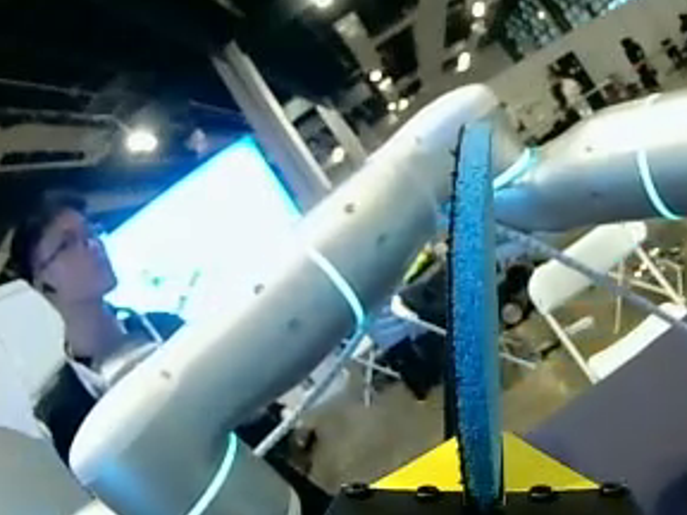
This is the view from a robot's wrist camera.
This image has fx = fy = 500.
Does the spot at pixel <227, 239> or the spot at pixel <158, 60> sit farther from the camera? Format: JSON
=> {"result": "spot at pixel <158, 60>"}
Quick one: the spot at pixel <170, 258> nearer the lens than the spot at pixel <418, 22>? Format: JSON
=> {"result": true}
Where along the depth axis is the spot at pixel <327, 151>, counting from the camera? Measure in meters. A rough figure will do. Format: JSON
=> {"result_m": 7.1}
At what distance from the camera does the spot at pixel <110, 110> appear? Measure in meters. A rough figure will do. Format: JSON
=> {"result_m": 6.2}
Give me the depth of the spot at pixel <285, 65>. Measure in meters. A rough figure will do. Format: JSON
=> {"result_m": 7.0}
Based on this photo, what's the distance between the spot at pixel <158, 60> and the spot at pixel <418, 22>? Measure in meters. A rough figure will do. Format: JSON
=> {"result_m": 3.8}
Compute the norm of the vector from the spot at pixel <327, 151> to the spot at pixel <110, 110>. Measure in meters. A rough figure will do. Format: JSON
=> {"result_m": 3.2}
Next, the distance between the spot at pixel <227, 239> and the spot at pixel <285, 65>. Measure in meters. A rough figure will do. Format: JSON
=> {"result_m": 5.8}
